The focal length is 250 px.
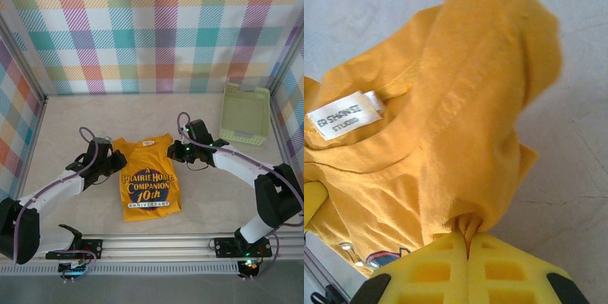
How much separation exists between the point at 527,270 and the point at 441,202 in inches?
1.59

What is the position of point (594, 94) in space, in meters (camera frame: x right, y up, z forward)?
(0.091, 0.037, 0.158)

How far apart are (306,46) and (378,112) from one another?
1.759ft

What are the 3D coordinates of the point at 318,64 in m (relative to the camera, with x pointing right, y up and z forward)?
(-0.268, 0.171, 0.490)

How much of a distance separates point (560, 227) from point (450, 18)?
158mm

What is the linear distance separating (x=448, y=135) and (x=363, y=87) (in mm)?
51

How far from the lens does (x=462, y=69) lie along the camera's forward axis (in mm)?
87

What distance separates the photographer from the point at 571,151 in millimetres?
170

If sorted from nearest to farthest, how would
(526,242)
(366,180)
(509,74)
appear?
(509,74) → (366,180) → (526,242)

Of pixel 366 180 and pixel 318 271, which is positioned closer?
pixel 366 180

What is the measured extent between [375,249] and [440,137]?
5.27 inches

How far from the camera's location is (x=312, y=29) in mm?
504

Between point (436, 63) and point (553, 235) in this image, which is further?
point (553, 235)

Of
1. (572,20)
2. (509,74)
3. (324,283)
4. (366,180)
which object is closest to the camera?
(509,74)

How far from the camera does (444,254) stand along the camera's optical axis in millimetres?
75

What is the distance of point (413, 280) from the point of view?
0.068m

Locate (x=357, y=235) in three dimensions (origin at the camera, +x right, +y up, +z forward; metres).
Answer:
(-0.075, -0.064, 0.192)

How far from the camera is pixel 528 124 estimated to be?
19.2 centimetres

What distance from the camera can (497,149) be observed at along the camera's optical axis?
0.094 m

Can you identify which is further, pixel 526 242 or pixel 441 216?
pixel 526 242

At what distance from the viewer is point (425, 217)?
0.103 m

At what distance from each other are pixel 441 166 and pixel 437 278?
0.039 meters

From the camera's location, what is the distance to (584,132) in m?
0.164
